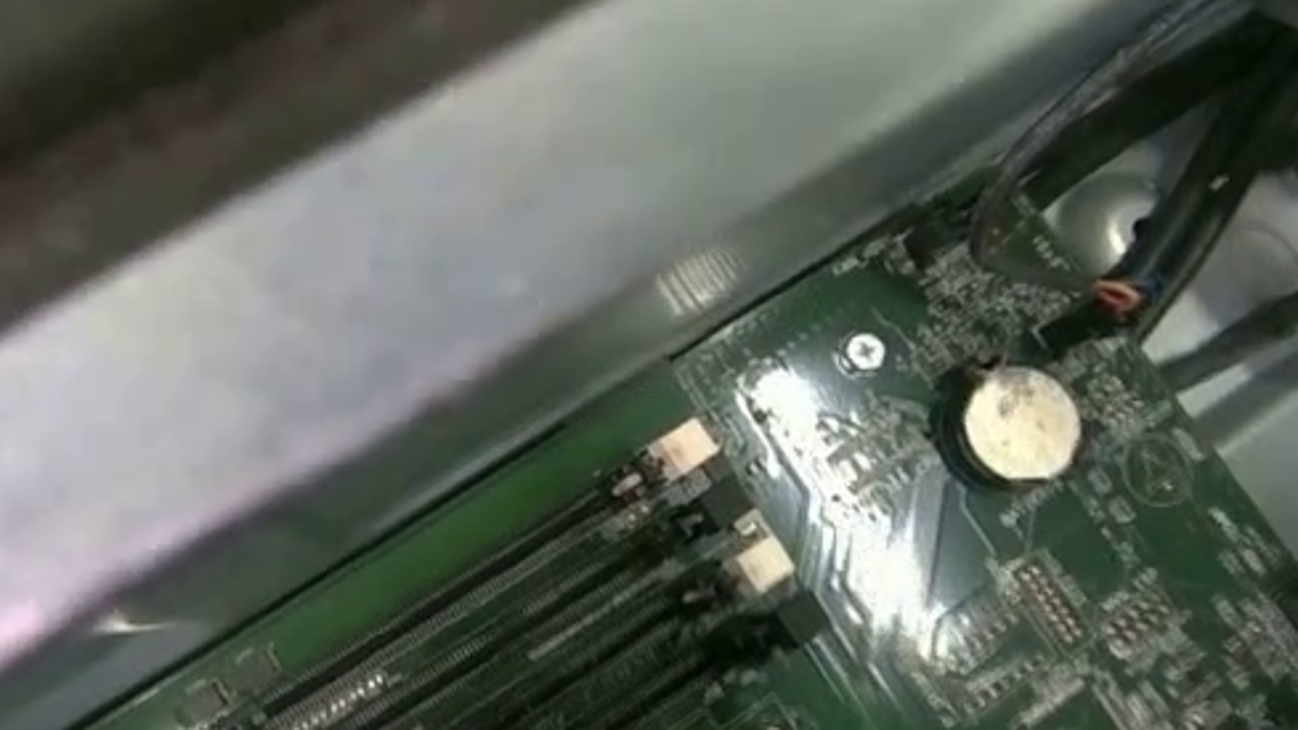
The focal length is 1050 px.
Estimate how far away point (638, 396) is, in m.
0.179
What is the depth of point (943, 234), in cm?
18.7
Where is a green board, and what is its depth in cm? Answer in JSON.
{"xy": [1047, 646], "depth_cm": 17.5}
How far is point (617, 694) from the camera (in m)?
0.169
